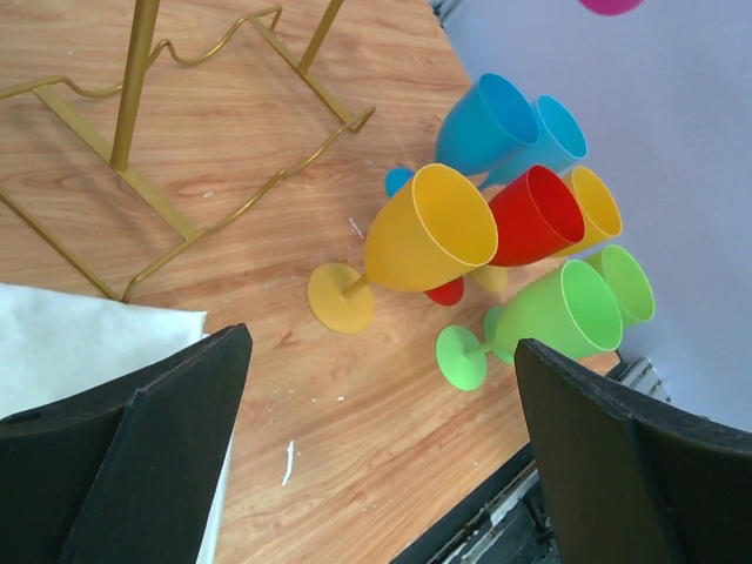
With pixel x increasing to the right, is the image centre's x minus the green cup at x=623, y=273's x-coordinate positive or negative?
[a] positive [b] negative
b
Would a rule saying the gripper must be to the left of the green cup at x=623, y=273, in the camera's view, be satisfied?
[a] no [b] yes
b
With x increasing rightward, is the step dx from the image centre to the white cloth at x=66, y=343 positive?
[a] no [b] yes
a
